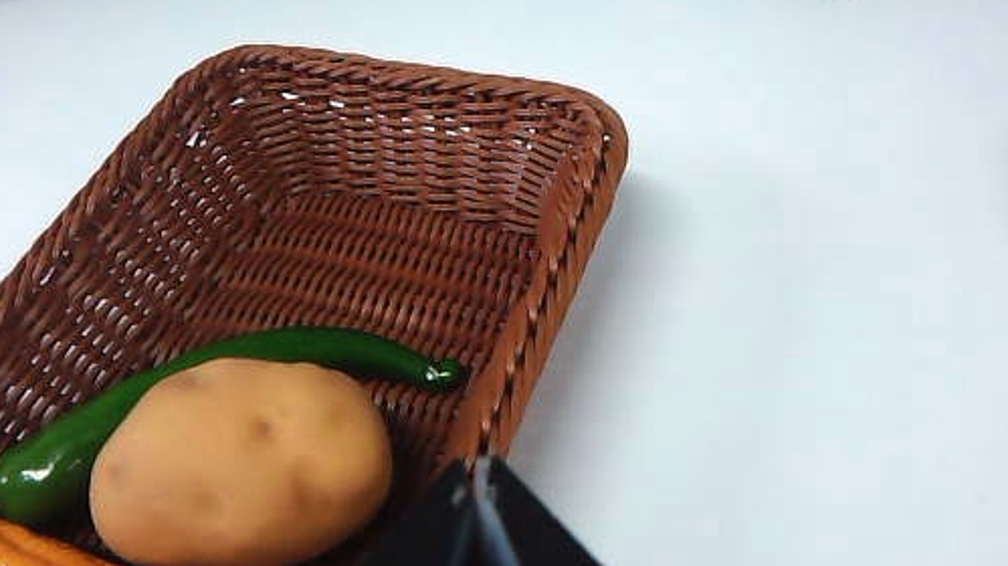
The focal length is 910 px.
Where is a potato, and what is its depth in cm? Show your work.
Location: (243, 465)
Endpoints: (97, 459), (390, 474)
Size in pixels = √((390 - 97)² + (474 - 459)²) = 293 px
Physical size ≈ 8.5 cm
Distance from the camera = focal length · physical size / size in pixels = 910 · 8.5 / 293 = 26.4 cm
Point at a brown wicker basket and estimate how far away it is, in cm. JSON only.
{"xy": [423, 207], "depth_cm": 39.5}
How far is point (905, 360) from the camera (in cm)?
34.1
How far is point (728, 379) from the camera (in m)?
0.343
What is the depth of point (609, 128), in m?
0.338
